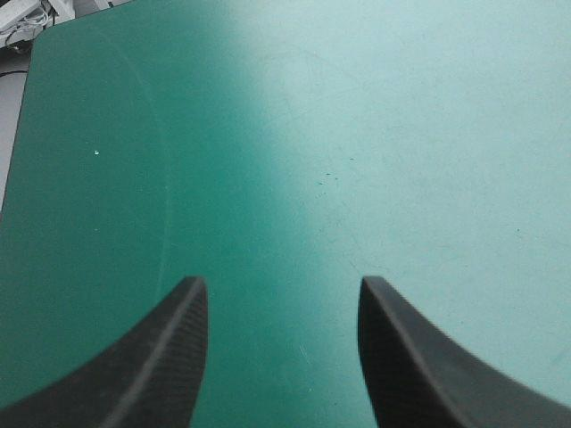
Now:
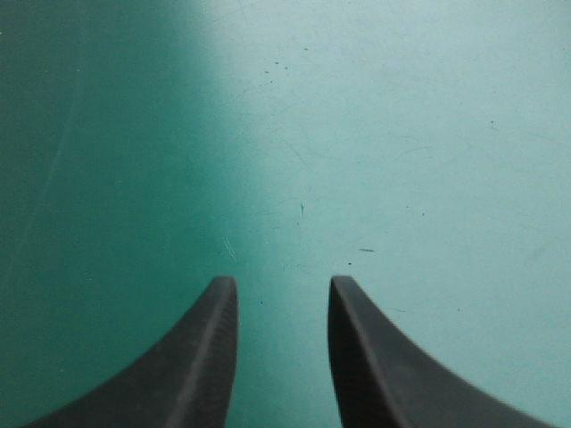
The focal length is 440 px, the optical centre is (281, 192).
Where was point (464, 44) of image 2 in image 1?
[491, 149]
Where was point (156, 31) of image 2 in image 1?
[225, 147]
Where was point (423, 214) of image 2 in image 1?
[462, 322]
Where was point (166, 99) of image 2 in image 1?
[240, 214]
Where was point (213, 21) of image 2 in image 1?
[271, 135]
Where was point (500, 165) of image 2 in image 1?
[526, 273]
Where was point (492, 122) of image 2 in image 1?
[518, 230]
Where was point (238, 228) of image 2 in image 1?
[310, 336]
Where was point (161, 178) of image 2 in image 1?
[245, 290]
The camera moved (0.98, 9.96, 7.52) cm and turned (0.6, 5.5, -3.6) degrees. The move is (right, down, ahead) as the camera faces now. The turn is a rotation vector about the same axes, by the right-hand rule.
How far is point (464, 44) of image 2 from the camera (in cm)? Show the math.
Same point in image 1: (491, 149)
Lens distortion: small
With the camera's turn undone = (491, 149) rotated by (-0.6, -5.5, 3.6) degrees = (443, 167)
Shift in y = 167 − 44 = 123 px
Pixels from centre = 167 − 192 = -25 px
Depth = (focal length × move down − pixels from centre × move ahead) ÷ shift = (440 × 9.96 − (-25) × 7.52) ÷ 123 = (4382.4 − (-188)) ÷ 123 = 4570.4 ÷ 123 = 37.2 cm
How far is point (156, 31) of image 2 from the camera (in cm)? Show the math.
Same point in image 1: (225, 147)
Lens distortion: small
With the camera's turn undone = (225, 147) rotated by (-0.6, -5.5, 3.6) degrees = (184, 146)
Shift in y = 146 − 31 = 115 px
Pixels from centre = 146 − 192 = -46 px
Depth = (focal length × move down − pixels from centre × move ahead) ÷ shift = (440 × 9.96 − (-46) × 7.52) ÷ 115 = (4382.4 − (-345.92)) ÷ 115 = 4728.32 ÷ 115 = 41.1 cm
